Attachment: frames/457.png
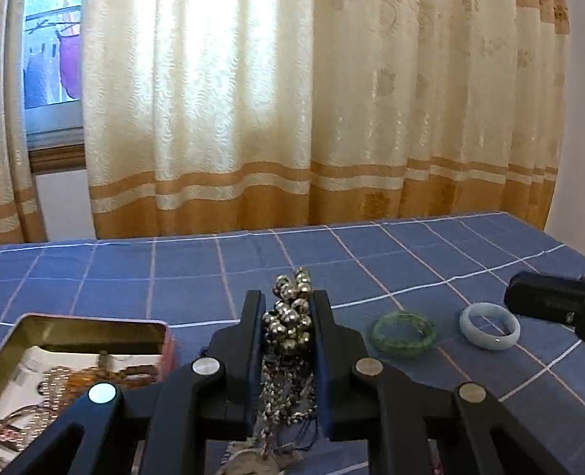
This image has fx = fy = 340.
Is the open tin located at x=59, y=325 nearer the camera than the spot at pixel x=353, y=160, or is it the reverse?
the open tin located at x=59, y=325

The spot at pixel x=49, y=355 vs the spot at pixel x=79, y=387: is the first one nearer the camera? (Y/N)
N

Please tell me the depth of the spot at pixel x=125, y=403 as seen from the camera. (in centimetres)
6.9 centimeters

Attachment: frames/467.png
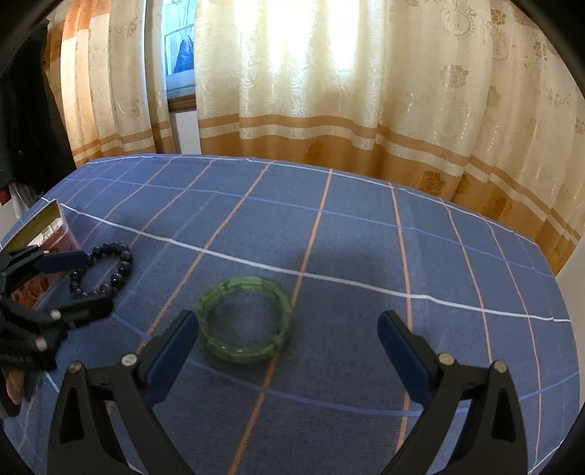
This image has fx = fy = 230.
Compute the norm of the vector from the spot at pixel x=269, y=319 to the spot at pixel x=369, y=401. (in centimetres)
8.7 centimeters

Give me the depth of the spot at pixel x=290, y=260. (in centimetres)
18.8 centimeters

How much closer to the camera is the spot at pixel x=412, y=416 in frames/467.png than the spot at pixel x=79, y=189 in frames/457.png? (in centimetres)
66.9 centimeters

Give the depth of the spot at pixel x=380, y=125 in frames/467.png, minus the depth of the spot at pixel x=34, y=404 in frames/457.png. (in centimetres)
33.0 centimeters

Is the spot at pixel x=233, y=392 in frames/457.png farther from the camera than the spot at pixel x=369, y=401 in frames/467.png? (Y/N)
N

